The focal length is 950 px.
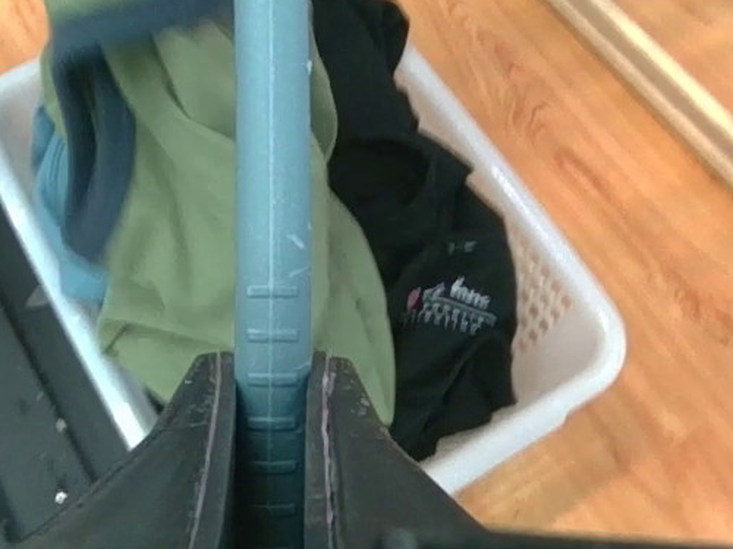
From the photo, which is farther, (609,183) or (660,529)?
(609,183)

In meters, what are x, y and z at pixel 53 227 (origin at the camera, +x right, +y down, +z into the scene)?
(-0.175, -0.026, 0.512)

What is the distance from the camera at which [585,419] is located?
0.620 meters

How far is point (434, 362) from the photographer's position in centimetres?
49.6

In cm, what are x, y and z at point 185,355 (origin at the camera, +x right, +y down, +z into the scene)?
(-8.7, 3.8, 44.4)

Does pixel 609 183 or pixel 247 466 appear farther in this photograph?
pixel 609 183

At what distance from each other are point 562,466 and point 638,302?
13.0 centimetres

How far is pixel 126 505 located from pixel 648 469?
1.880 feet

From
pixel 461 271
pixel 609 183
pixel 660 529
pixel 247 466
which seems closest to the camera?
pixel 247 466

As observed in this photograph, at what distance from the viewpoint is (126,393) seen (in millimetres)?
487

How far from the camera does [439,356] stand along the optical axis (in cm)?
49.7

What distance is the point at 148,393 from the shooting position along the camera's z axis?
491mm

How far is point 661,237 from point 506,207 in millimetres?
170

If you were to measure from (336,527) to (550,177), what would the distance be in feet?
2.088

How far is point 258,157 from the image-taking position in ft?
0.411

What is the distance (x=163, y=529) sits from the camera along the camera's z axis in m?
0.077

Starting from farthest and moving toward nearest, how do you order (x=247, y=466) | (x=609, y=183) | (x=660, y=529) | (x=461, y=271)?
(x=609, y=183), (x=660, y=529), (x=461, y=271), (x=247, y=466)

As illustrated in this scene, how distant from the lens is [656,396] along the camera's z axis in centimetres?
63.3

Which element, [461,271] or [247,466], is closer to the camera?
[247,466]

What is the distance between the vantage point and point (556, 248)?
1.819 ft

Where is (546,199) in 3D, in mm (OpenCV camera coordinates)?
(125, -53, 687)

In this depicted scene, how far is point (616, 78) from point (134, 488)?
70.5 cm

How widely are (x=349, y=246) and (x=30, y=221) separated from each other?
0.611 ft
